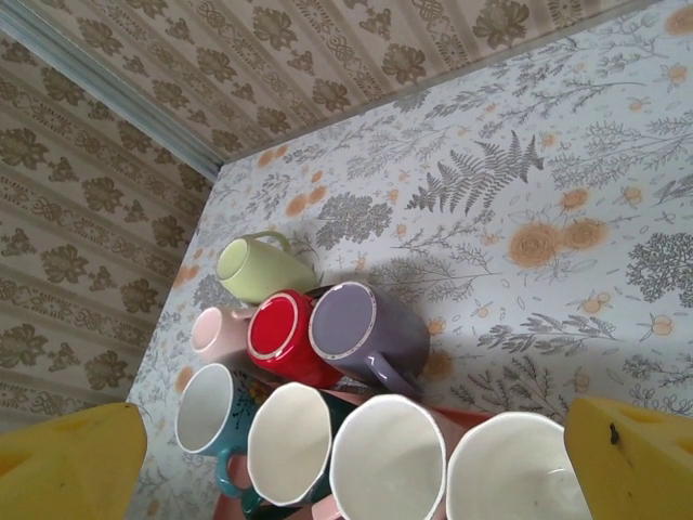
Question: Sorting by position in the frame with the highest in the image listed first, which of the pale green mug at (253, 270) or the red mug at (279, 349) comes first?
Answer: the pale green mug

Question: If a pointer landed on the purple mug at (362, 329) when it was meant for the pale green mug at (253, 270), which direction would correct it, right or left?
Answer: left

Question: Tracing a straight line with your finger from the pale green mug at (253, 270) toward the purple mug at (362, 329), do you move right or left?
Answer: right

